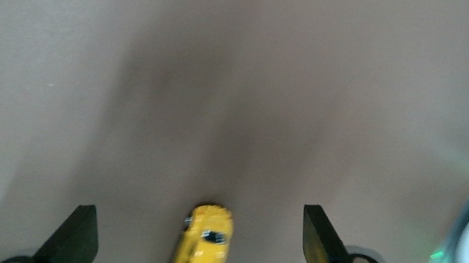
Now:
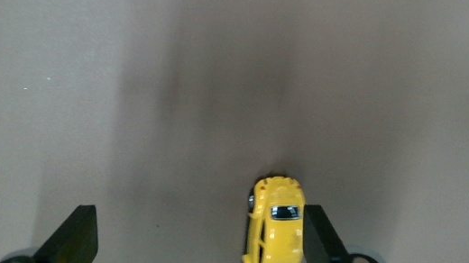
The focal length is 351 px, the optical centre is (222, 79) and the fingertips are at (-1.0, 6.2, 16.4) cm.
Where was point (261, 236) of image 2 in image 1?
[191, 252]
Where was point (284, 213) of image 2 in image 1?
[213, 237]
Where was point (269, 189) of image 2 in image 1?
[206, 215]
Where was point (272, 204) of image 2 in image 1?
[206, 228]
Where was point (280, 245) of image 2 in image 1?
[203, 262]
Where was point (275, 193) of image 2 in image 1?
[211, 219]
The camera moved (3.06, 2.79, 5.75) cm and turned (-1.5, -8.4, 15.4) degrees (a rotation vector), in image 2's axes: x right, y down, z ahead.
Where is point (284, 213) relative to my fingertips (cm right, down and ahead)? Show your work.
Same point in image 1: (213, 237)
Lens distortion: small
With the camera's turn undone = (213, 237) rotated by (1.5, 8.4, -15.4) degrees = (305, 218)
Parallax in x = 305 - 284 = 21 px
Pixels from centre = 305 - 222 = 83 px
Depth = (focal length * move right - pixels from centre * move ahead) / parallax = (351 * 3.06 - 83 * 5.75) / 21 = (1074.06 - 477.25) / 21 = 596.81 / 21 = 28.4 cm
Right of the camera = (x - centre x) * depth / focal length = (284 - 222) * 28.4 / 351 = 5.0 cm
Down from the camera = (y - centre y) * depth / focal length = (213 - 79) * 28.4 / 351 = 10.8 cm
From the fingertips = (right, down, depth) - fingertips = (5.0, 10.8, 28.4) - (-1.0, 6.2, 16.4) = (6.0, 4.6, 12.0) cm
Between the fingers? no
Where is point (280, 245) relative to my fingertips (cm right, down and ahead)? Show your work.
Same point in image 1: (203, 262)
Lens distortion: small
With the camera's turn undone = (203, 262) rotated by (1.5, 8.4, -15.4) degrees = (302, 244)
Parallax in x = 302 - 280 = 22 px
Pixels from centre = 302 - 222 = 80 px
Depth = (focal length * move right - pixels from centre * move ahead) / parallax = (351 * 3.06 - 80 * 5.75) / 22 = (1074.06 - 460) / 22 = 614.06 / 22 = 27.9 cm
Right of the camera = (x - centre x) * depth / focal length = (280 - 222) * 27.9 / 351 = 4.6 cm
Down from the camera = (y - centre y) * depth / focal length = (245 - 79) * 27.9 / 351 = 13.2 cm
From the fingertips = (right, down, depth) - fingertips = (4.6, 13.2, 27.9) - (-1.0, 6.2, 16.4) = (5.6, 7.0, 11.5) cm
Between the fingers? no
